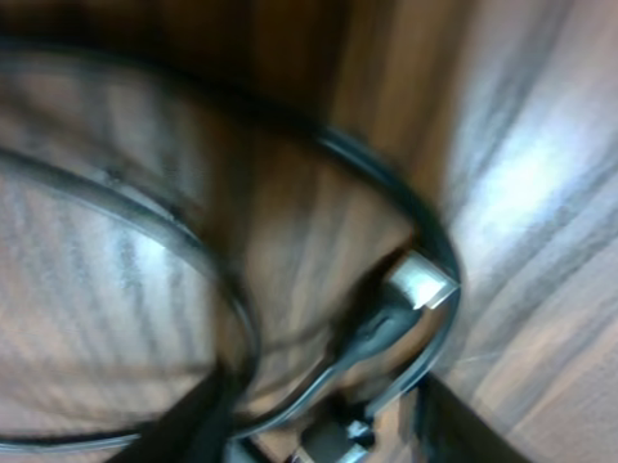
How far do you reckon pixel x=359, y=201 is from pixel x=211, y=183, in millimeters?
22 millimeters
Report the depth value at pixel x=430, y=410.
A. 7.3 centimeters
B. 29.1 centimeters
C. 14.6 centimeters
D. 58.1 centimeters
A
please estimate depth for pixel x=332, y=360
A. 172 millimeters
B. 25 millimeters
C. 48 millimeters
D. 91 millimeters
D
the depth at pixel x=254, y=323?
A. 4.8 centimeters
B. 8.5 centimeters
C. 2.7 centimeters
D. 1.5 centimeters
B
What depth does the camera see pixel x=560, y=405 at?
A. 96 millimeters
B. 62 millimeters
A
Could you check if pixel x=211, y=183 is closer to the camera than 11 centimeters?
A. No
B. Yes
B
